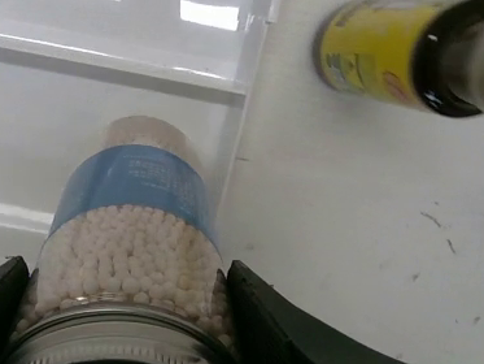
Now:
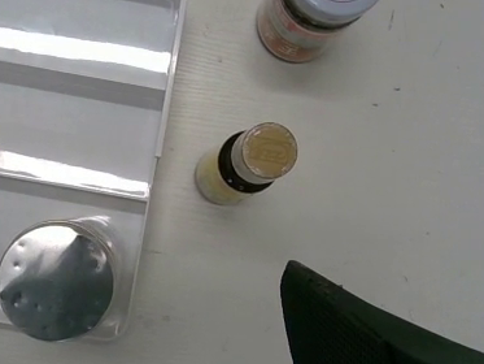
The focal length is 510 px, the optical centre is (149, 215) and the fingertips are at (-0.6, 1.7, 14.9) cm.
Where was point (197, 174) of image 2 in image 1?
[326, 47]
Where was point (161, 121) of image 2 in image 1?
out of view
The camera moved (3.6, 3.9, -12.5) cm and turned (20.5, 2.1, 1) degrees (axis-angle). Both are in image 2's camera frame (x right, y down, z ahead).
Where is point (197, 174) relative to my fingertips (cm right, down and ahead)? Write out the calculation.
In image 1: (326, 47)
Lens distortion: small
Corrected for the turn = (326, 47) rotated by (-20.5, -2.1, -1) degrees = (296, 233)
Shift in x = 296 - 197 = 99 px
Pixels from centre = 296 - 149 = 147 px
Depth = (focal length · move right - pixels from centre · move ahead) / shift = (510 · 3.6 - 147 · (-12.5)) / 99 = (1836 - (-1837.5)) / 99 = 3673.5 / 99 = 37.1 cm
Right of the camera = (x - centre x) · depth / focal length = (197 - 149) · 37.1 / 510 = 3.5 cm
Down from the camera = (y - centre y) · depth / focal length = (174 - 215) · 37.1 / 510 = -3.0 cm
From the fingertips = (right, down, depth) - fingertips = (3.5, -3.0, 37.1) - (-0.6, 1.7, 14.9) = (4.1, -4.7, 22.2) cm
Between the fingers? no
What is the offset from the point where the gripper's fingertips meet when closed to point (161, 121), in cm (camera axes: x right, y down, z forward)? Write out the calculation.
In image 1: out of view, so can't triangulate
Estimated depth ≈ 39.2 cm
Right of the camera = (x - centre x) · depth / focal length = (161 - 149) · 39.2 / 510 = 0.9 cm
Down from the camera = (y - centre y) · depth / focal length = (121 - 215) · 39.2 / 510 = -7.2 cm
From the fingertips = (right, down, depth) - fingertips = (0.9, -7.2, 39.2) - (-0.6, 1.7, 14.9) = (1.5, -8.9, 24.3) cm
Between the fingers? no
